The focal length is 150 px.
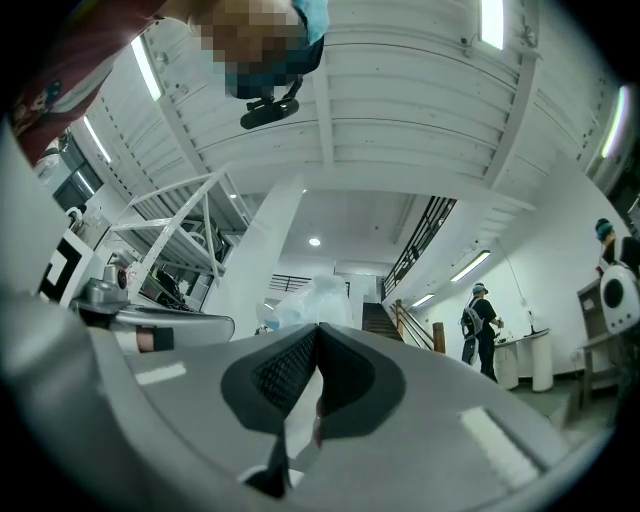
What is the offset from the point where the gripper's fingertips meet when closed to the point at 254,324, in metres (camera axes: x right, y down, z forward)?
(-0.429, 0.433, 0.795)

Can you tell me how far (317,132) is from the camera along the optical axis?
4.441ft

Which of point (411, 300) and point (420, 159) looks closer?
point (420, 159)

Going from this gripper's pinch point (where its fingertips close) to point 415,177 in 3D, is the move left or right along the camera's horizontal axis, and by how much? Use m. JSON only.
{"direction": "right", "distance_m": 1.058}

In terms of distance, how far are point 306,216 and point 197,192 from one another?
529.3 centimetres

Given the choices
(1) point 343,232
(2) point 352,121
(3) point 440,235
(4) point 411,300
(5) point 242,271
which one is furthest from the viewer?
(1) point 343,232

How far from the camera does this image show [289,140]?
4.778 ft

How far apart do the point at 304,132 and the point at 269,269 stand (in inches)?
56.76

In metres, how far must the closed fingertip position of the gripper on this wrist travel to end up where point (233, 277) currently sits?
0.933

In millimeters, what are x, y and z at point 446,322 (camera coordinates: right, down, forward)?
(3209, 1813, 2983)

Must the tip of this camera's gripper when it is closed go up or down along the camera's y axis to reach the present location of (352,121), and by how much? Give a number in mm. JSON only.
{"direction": "up", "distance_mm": 1328}

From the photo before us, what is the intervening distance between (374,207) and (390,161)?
3.799 meters

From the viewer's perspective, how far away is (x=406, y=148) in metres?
1.300

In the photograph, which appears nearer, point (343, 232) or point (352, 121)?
point (352, 121)

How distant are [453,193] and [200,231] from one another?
7.788 feet

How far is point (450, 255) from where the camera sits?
2372 millimetres

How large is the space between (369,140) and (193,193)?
5.552ft

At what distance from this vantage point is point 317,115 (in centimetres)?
120.4

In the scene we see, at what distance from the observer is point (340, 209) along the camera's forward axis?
5380 millimetres

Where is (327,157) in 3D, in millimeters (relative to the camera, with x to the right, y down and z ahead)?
(76, -983, 1438)

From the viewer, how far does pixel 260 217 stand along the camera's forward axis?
1.154 metres

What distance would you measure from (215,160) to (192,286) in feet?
20.014

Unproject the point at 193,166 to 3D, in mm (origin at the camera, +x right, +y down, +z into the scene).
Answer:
(-1808, -1212, 1616)

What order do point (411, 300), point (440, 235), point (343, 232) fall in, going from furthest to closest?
point (343, 232) > point (411, 300) > point (440, 235)

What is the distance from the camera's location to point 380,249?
6593 millimetres

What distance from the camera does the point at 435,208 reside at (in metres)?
2.740

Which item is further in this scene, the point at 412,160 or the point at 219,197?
the point at 412,160
